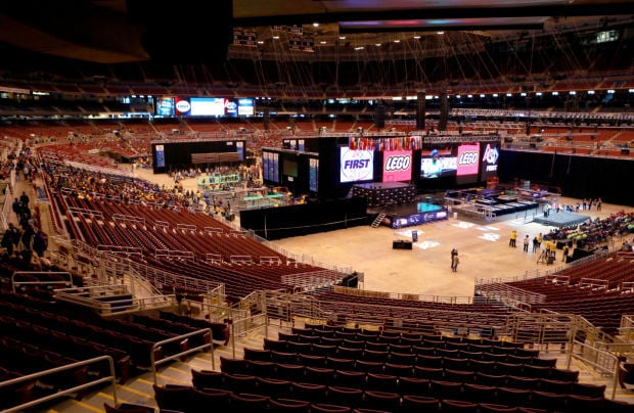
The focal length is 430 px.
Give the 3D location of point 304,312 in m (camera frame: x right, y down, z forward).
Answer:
(-0.37, 3.06, 12.48)

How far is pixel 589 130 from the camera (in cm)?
4738

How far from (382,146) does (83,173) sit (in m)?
22.5

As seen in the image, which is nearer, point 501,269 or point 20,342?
point 20,342

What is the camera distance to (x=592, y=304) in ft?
44.7

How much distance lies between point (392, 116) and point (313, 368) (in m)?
70.6

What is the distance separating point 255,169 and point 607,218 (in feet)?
108

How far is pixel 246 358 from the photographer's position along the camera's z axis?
22.5ft

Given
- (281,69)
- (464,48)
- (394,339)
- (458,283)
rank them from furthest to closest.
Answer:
(281,69) > (464,48) > (458,283) > (394,339)

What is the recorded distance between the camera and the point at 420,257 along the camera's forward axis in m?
24.4

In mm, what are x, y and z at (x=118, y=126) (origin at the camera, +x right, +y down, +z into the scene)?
(-28179, -11373, 61125)

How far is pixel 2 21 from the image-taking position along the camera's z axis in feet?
15.2

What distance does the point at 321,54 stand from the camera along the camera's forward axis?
74.9 metres

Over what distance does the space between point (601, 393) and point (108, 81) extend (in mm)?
70287

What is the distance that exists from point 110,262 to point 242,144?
44014 mm

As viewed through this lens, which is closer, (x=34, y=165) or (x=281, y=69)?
(x=34, y=165)

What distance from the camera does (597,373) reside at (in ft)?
27.0

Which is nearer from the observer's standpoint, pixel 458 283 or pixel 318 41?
pixel 458 283

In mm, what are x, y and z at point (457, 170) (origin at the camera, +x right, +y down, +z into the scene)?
(13087, -3379, 40156)

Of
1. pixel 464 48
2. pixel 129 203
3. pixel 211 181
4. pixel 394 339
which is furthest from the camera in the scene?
pixel 464 48

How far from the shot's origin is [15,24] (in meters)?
4.67

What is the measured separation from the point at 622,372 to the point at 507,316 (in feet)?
13.4

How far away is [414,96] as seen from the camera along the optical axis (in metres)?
68.7
